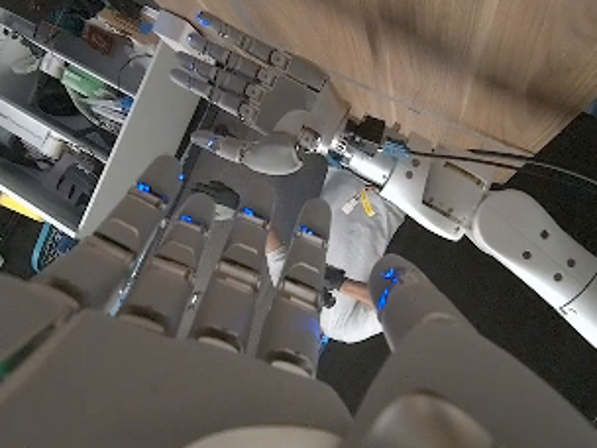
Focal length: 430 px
**Next: the surface at (550, 73) or the surface at (348, 374), which is closer to the camera?**
The nearer one is the surface at (550, 73).

**How far is it from the surface at (411, 236) over to the surface at (0, 48)?**
My estimate is 2.05 m.

**For the log: distance between the surface at (550, 73) and the surface at (517, 313)?**
They're about 1.72 m apart.

**How far off is the surface at (0, 48) from whoever took this picture?**
Roughly 2.02 m.

**what's the real distance the surface at (52, 191) to the surface at (46, 79)**
Around 0.53 m, point to point.

